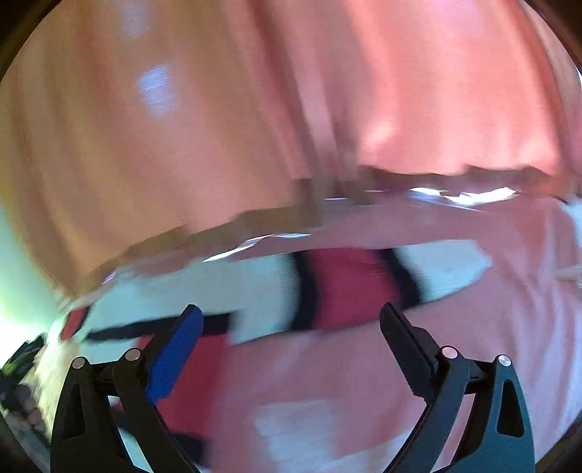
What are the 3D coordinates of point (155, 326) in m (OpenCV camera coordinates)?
(-0.253, 0.160, 0.341)

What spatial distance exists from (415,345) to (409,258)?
29.3 centimetres

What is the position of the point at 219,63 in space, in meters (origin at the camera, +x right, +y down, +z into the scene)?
(-0.106, -0.267, 0.244)

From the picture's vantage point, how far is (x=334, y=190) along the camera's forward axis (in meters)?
0.443

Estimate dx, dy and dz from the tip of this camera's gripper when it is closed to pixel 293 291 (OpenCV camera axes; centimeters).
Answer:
(0.3, 3.9, 20.0)

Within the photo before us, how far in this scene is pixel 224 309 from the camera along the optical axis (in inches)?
13.27

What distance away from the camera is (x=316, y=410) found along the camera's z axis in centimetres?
20.0

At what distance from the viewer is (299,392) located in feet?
0.735

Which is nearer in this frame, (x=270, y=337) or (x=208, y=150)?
(x=270, y=337)

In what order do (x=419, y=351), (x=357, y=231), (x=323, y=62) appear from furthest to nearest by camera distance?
(x=357, y=231) > (x=323, y=62) > (x=419, y=351)

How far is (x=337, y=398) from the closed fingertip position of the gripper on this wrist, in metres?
0.172

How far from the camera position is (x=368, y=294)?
0.297 metres

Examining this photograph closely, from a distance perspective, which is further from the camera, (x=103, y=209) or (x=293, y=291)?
(x=103, y=209)

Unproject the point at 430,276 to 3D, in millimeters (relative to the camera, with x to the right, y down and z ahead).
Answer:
(215, 54, 291)

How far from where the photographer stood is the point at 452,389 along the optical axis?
0.045 meters

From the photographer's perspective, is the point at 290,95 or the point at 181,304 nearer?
the point at 290,95

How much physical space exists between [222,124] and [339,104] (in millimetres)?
207

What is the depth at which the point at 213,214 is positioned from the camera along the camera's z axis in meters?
0.427

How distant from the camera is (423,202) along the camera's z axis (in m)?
0.410

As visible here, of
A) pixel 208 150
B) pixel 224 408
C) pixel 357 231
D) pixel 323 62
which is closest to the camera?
pixel 224 408

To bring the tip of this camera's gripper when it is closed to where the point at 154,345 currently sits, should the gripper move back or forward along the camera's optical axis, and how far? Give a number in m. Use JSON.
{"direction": "back", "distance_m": 0.060}

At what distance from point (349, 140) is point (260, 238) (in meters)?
0.274

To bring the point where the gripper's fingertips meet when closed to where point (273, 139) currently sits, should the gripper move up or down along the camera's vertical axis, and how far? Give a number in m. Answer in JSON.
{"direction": "up", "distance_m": 0.210}

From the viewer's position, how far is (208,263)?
0.453 metres

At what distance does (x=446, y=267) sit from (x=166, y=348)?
37.0cm

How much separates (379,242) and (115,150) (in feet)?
1.865

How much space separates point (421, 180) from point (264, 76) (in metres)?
0.363
